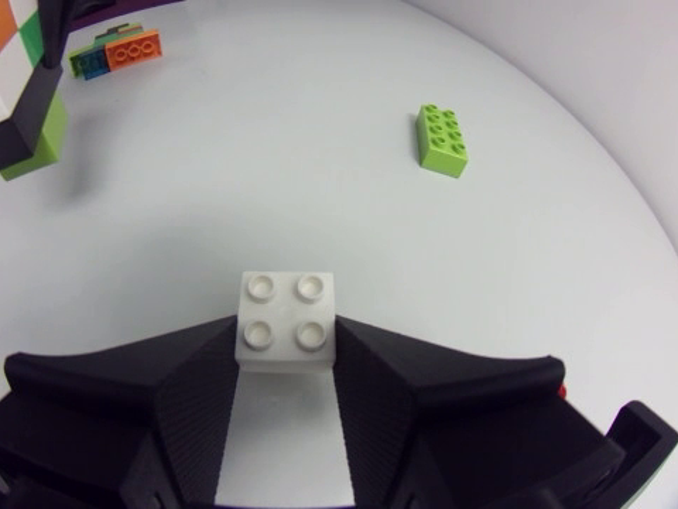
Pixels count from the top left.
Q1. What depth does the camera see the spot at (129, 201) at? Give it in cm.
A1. 16 centimetres

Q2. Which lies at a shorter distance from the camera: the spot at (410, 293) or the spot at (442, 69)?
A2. the spot at (410, 293)

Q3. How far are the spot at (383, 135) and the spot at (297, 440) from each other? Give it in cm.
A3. 21 centimetres

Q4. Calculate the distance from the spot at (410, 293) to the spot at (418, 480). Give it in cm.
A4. 13 centimetres

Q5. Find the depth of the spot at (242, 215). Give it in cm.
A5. 17 centimetres

